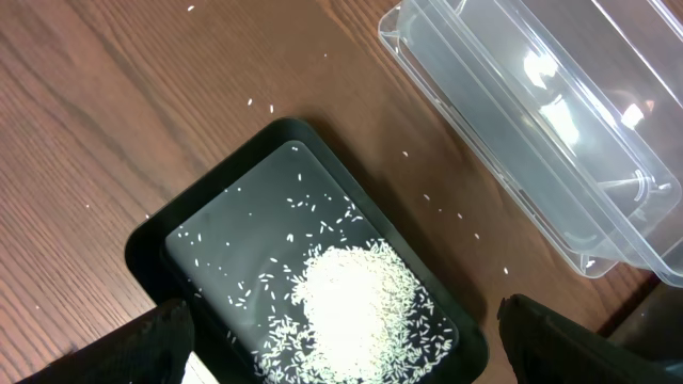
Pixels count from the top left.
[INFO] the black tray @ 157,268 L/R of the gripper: left
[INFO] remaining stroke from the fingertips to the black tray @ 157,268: 17 cm
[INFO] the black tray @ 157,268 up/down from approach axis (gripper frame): down 12 cm
